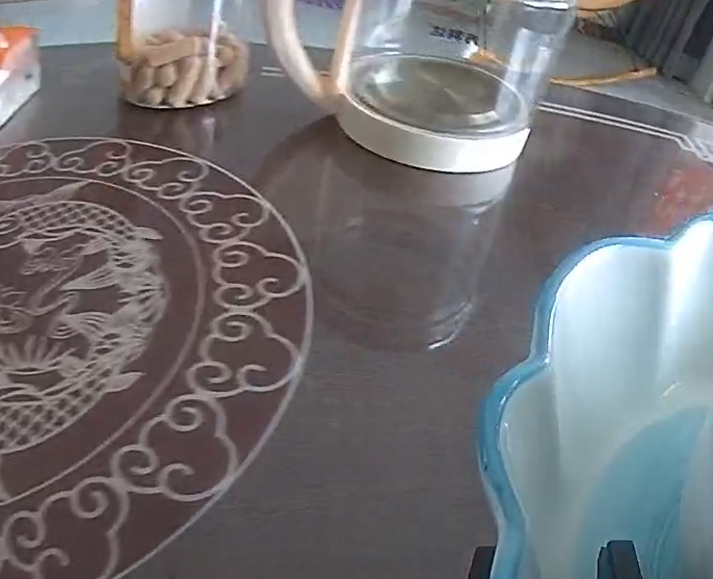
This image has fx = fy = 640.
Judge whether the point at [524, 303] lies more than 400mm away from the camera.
no
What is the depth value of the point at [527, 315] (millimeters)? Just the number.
328
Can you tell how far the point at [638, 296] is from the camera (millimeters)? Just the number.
139
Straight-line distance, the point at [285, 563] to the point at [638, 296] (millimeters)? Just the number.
154
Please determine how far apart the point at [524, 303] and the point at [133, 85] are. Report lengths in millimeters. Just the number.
324
